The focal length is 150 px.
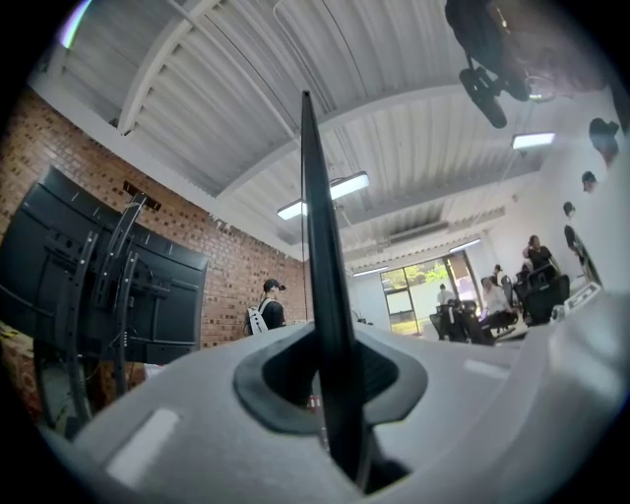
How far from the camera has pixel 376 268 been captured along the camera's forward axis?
11.305 ft

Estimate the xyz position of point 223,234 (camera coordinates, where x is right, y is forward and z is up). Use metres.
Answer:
(-1.134, 1.647, 0.203)

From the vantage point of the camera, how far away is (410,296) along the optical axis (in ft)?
9.962

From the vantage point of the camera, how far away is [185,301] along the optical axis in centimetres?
71.0

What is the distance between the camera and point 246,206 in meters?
1.885

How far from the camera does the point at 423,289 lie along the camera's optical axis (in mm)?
2950

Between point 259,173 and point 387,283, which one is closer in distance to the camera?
point 259,173

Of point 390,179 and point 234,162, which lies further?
point 390,179

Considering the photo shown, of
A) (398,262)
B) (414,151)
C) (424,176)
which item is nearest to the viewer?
(414,151)

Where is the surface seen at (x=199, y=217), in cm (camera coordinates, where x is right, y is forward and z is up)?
(-131.8, 139.9, 38.6)

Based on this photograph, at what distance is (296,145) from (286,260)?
1.773 meters

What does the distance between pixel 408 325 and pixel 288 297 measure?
2.790 m

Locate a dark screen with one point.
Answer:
(98, 285)

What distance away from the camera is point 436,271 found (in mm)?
2908

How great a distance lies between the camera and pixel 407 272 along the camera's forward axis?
3204 millimetres

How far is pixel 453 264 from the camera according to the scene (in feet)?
9.038

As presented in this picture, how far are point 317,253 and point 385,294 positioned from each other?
3.776 m

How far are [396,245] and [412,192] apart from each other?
1.111m
